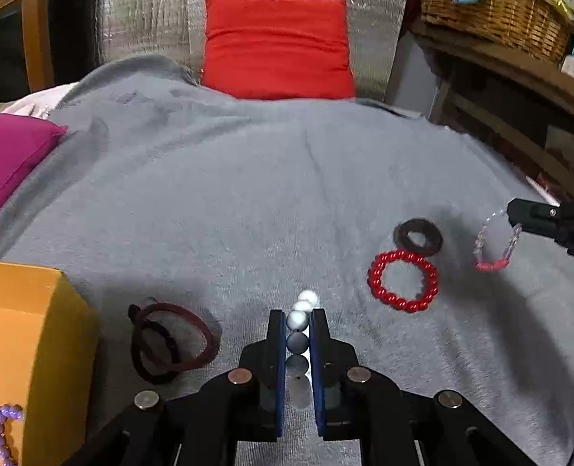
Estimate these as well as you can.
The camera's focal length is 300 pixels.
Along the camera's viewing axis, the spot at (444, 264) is 24.7cm out.
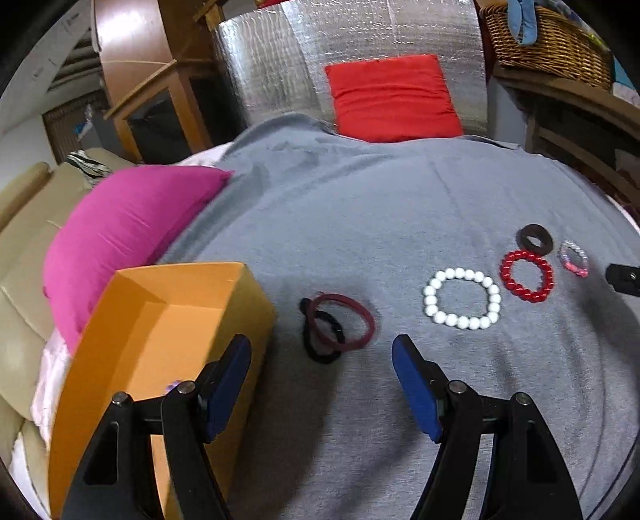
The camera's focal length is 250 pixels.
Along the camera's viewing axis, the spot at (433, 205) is 27.5cm out.
